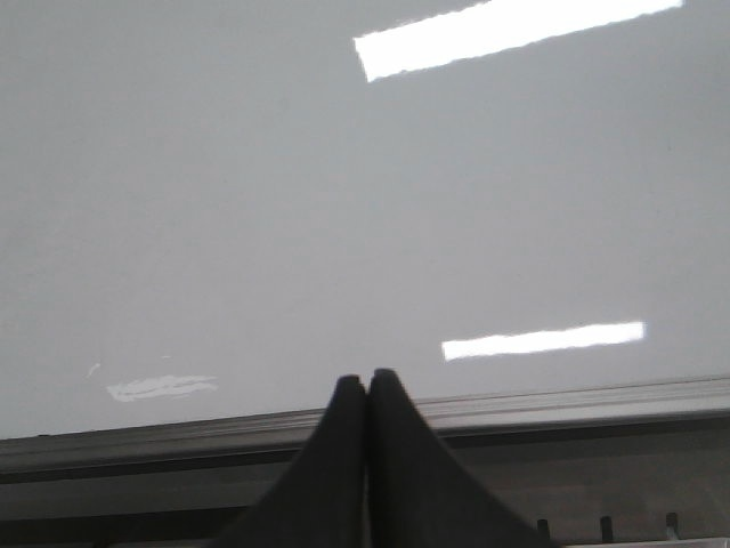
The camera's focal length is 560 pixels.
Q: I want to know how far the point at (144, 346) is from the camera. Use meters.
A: The point at (144, 346) lies at roughly 0.366 meters from the camera.
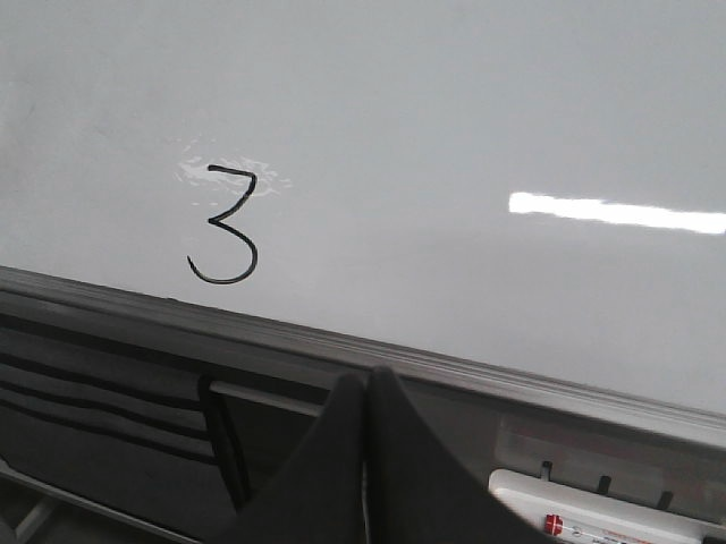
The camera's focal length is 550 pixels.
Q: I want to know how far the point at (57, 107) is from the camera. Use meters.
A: The point at (57, 107) lies at roughly 0.423 meters from the camera.
